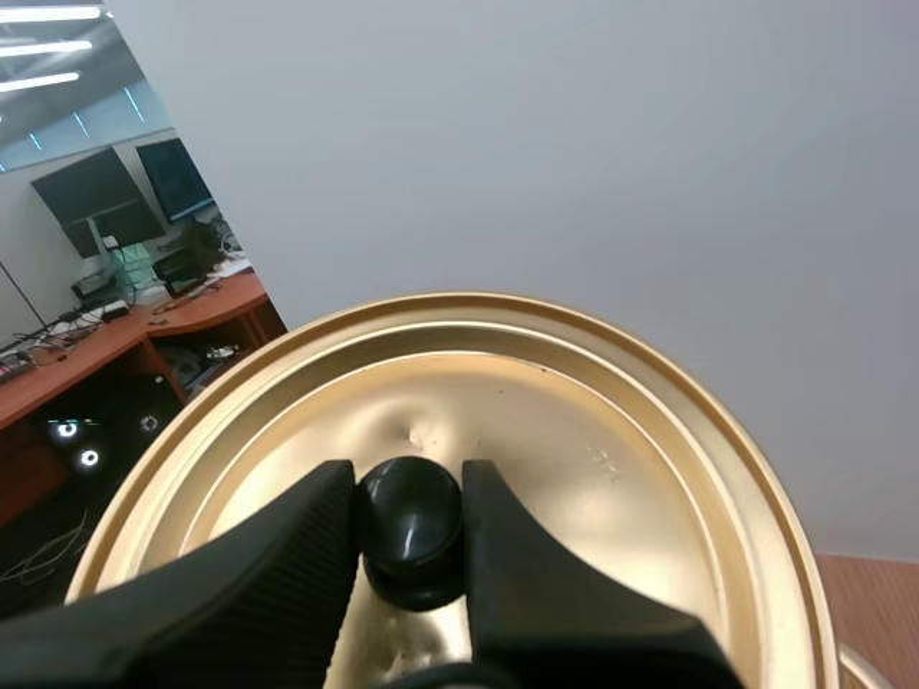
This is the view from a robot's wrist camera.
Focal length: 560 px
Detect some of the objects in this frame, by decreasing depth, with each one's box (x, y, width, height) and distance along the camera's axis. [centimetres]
black monitor: [136, 138, 78, 84]; 253.0 cm
black monitor: [32, 148, 133, 109]; 215.5 cm
brown wooden desk: [0, 274, 286, 251]; 180.6 cm

